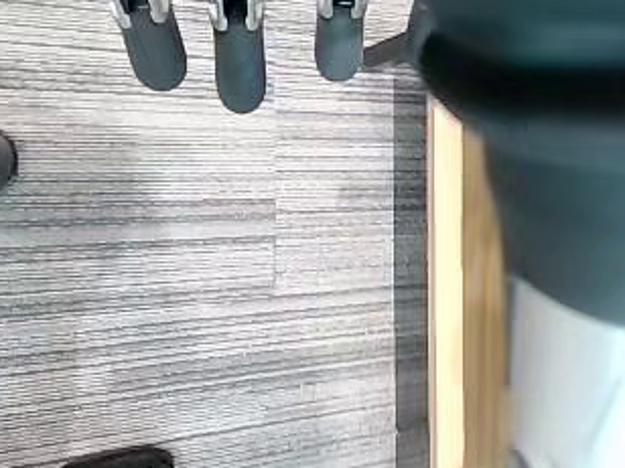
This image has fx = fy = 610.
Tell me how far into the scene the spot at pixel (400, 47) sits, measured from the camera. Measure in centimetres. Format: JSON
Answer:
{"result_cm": 54.4}
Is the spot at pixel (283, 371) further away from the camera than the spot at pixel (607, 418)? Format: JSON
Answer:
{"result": true}
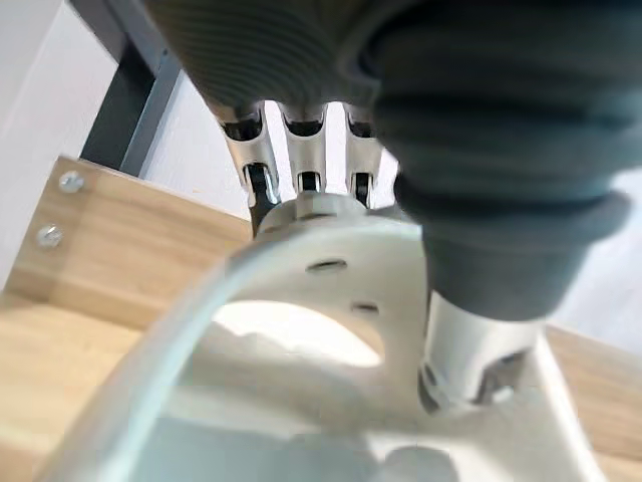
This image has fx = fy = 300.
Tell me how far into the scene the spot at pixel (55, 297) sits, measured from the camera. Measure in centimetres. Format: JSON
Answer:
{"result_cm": 11.9}
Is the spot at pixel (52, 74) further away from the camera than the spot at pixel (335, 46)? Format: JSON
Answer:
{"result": true}
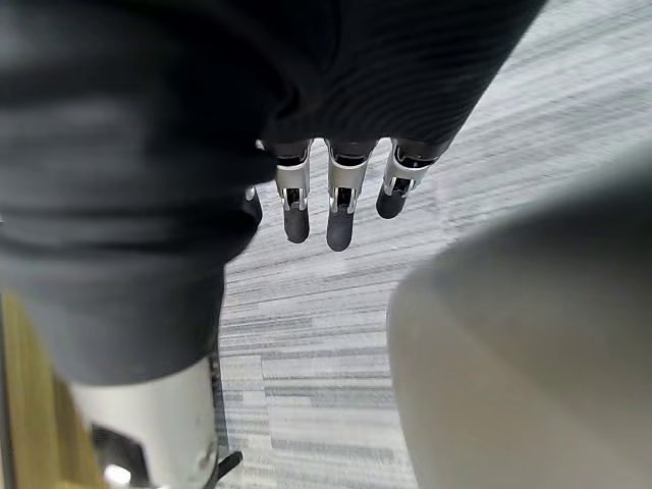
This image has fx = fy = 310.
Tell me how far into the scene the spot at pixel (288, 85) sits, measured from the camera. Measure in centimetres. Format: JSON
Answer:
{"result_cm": 5.0}
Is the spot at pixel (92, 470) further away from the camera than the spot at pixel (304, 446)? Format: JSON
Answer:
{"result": false}
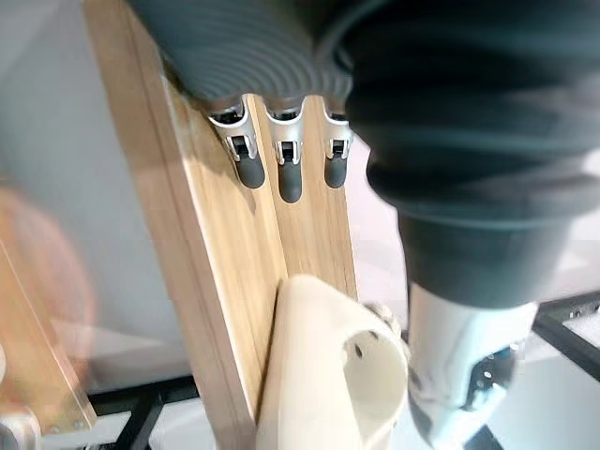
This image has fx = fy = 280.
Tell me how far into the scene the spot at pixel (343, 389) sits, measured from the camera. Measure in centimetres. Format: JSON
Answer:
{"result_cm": 12.1}
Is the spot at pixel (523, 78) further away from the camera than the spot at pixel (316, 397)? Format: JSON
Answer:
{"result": false}
